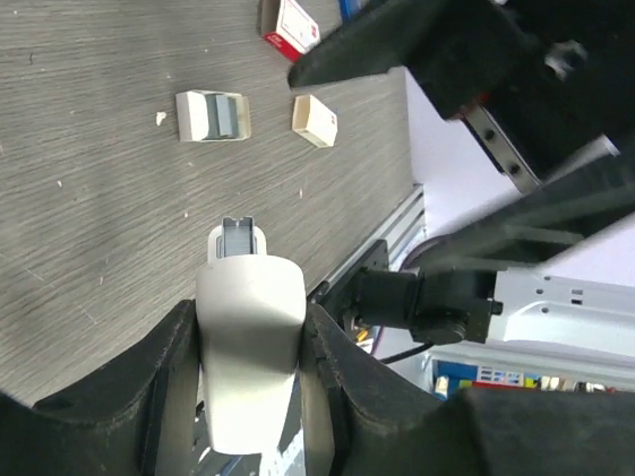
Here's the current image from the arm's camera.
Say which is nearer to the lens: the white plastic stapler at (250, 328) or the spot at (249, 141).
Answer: the white plastic stapler at (250, 328)
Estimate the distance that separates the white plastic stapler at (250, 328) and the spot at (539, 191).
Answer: around 11.6 cm
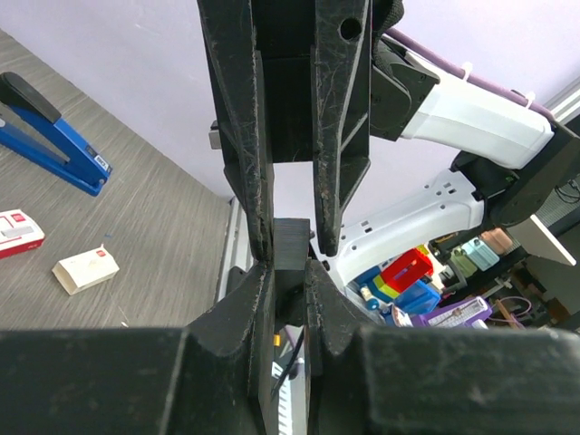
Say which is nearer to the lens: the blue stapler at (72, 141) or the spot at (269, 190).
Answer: the spot at (269, 190)
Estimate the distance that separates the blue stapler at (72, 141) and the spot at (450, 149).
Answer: around 63.6 cm
